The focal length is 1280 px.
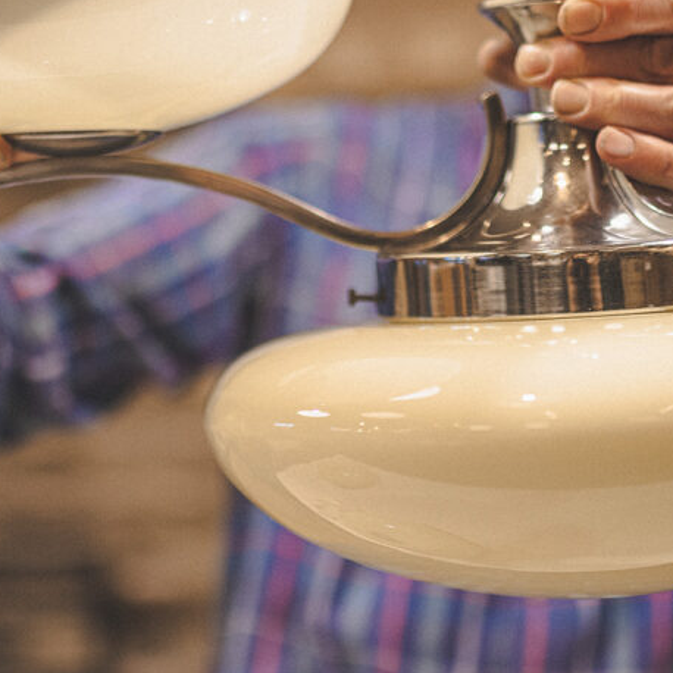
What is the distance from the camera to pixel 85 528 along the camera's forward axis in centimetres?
225

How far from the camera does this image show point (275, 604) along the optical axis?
1.03 metres

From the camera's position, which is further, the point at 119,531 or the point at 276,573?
the point at 119,531

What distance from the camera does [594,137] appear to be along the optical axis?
1.07ft

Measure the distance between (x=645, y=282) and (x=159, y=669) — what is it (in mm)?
2014

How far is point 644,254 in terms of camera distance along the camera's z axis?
11.8 inches

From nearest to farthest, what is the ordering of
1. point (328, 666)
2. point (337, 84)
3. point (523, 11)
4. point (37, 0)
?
point (37, 0), point (523, 11), point (328, 666), point (337, 84)

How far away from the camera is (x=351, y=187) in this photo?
44.5 inches

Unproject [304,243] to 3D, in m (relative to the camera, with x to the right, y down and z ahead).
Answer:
(-0.03, -0.08, 1.08)

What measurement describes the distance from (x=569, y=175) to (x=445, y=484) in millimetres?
92

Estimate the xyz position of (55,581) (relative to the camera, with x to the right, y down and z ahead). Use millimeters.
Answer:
(-491, 427, 2248)

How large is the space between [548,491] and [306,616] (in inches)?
30.2

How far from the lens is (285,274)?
110 cm

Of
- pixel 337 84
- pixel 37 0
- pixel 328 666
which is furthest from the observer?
pixel 337 84

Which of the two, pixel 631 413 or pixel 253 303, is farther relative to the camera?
pixel 253 303

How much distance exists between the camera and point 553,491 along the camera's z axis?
0.27 m

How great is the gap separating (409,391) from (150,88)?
0.30 ft

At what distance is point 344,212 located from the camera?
1.12 metres

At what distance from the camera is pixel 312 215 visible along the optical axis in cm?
33

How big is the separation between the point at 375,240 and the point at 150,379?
0.75 m

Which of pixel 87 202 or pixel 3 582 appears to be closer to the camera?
pixel 87 202

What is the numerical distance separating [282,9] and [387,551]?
13 centimetres

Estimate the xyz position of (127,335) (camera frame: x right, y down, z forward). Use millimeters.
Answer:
(-167, -1, 1023)
